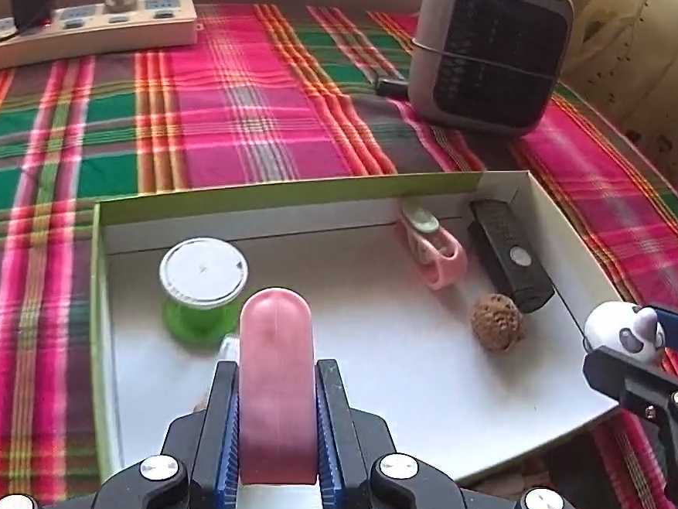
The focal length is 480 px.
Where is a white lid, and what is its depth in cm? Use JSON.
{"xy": [203, 274], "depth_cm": 18.2}
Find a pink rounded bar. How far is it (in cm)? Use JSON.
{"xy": [276, 322], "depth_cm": 11.2}
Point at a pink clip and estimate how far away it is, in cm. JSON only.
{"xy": [439, 256], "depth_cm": 21.7}
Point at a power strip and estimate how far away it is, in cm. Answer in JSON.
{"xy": [165, 22], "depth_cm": 37.3}
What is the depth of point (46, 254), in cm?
22.2
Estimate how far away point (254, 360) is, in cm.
10.7
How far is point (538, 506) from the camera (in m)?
0.062
